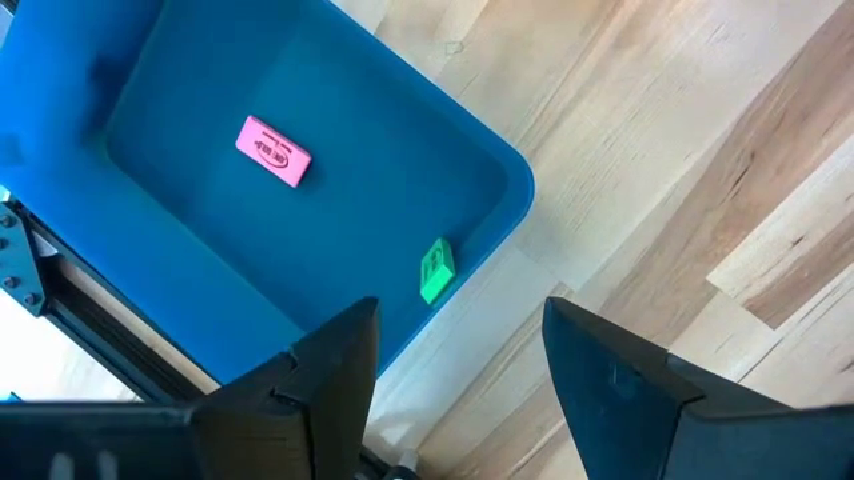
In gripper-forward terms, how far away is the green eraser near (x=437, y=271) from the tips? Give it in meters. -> 0.100
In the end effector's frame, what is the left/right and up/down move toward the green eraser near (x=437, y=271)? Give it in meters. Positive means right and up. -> [-0.007, -0.030]
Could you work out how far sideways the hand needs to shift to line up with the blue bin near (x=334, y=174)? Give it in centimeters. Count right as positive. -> -6.8
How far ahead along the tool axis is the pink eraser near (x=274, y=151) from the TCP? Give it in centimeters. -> 16.3
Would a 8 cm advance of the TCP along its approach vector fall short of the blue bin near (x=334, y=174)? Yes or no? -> yes
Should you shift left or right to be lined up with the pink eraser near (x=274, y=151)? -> left
